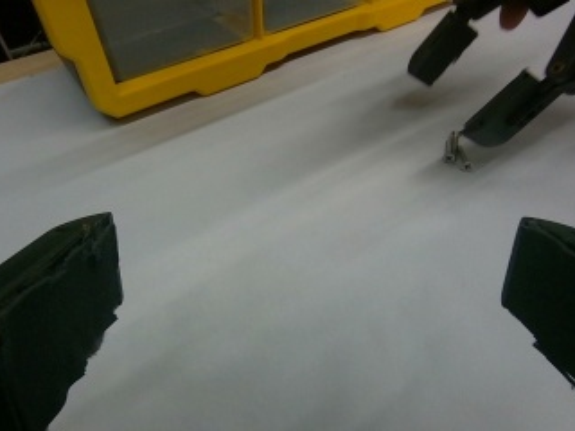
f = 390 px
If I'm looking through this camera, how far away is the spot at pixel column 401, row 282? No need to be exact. About 18 cm from the camera.
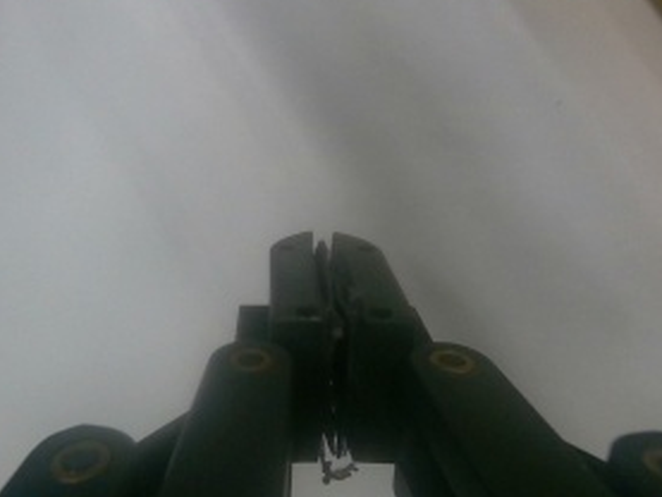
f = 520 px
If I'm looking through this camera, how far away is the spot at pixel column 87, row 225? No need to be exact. About 17 cm from the camera.
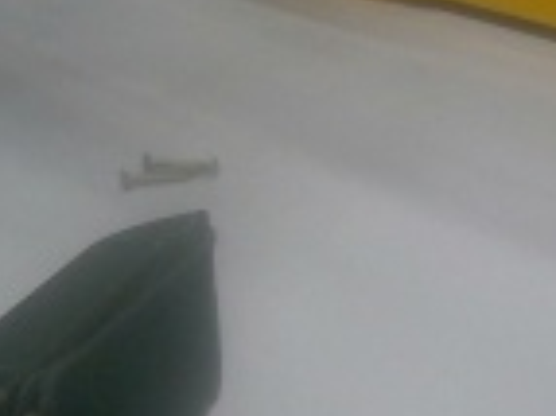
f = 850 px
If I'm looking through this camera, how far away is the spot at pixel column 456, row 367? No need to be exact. About 22 cm from the camera.
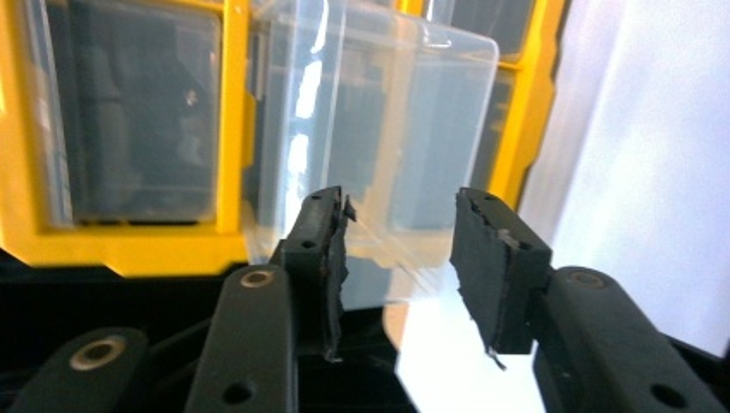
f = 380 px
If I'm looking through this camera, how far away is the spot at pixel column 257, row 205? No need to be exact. About 22 cm from the camera.
